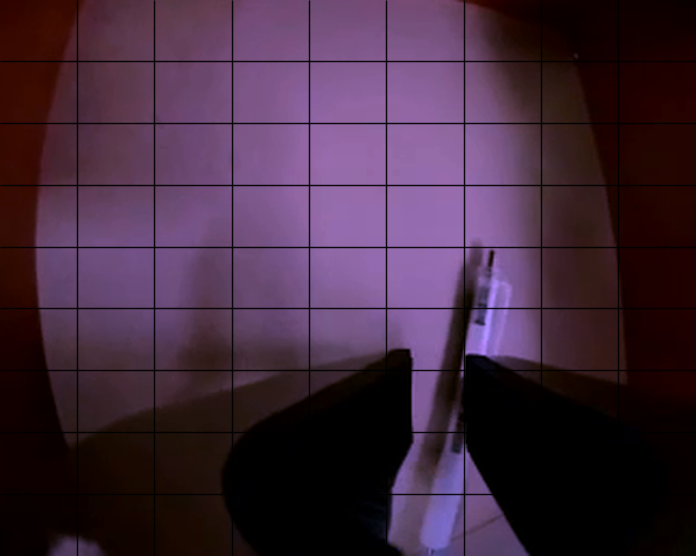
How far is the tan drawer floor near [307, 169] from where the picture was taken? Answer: Somewhere near 119 mm.
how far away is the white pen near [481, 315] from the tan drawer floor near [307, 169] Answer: About 91 mm, straight-line.
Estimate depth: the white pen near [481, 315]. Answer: 128 mm from the camera.
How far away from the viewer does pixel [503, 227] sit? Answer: Roughly 131 mm from the viewpoint.
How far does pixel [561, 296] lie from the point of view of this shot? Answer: Pixel [561, 296] sits about 138 mm away.
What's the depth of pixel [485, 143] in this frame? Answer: 127 mm or so.
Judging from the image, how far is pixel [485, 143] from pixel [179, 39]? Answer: 140 mm or so.
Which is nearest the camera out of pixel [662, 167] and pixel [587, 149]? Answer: pixel [662, 167]
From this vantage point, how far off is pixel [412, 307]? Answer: The depth is 128 mm.
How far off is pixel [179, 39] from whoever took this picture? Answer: 109 mm or so.
